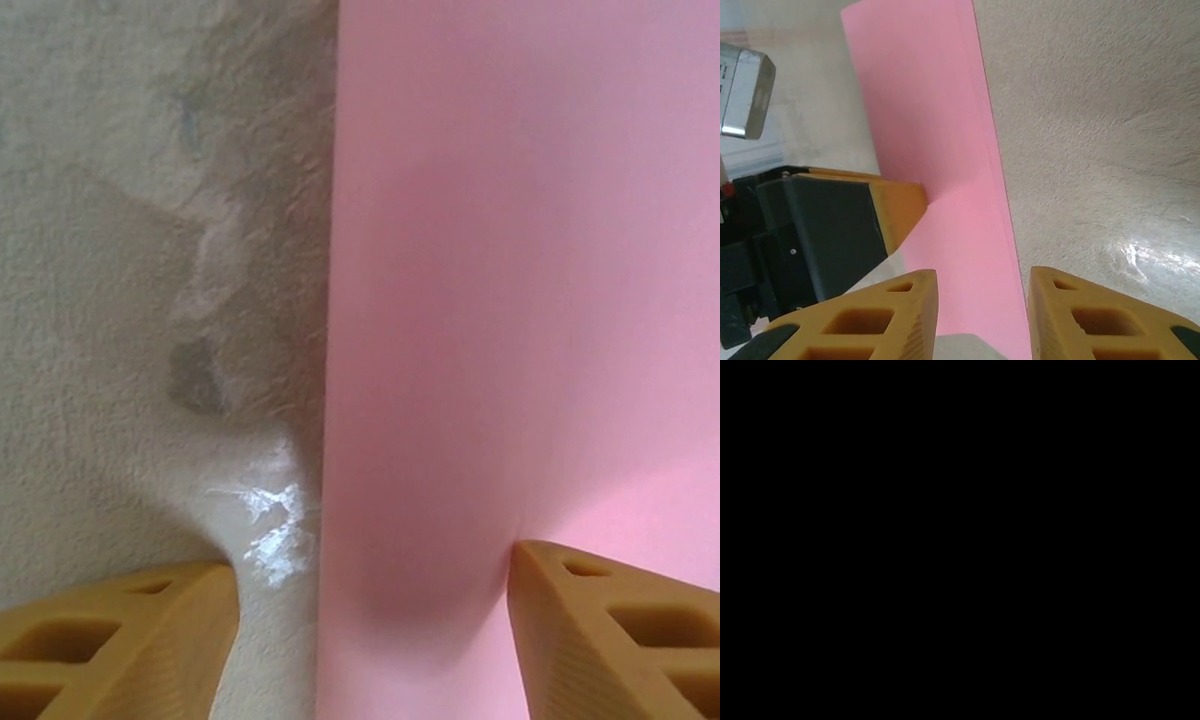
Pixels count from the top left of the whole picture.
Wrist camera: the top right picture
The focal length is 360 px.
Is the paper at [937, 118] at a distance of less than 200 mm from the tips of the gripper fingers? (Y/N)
Y.
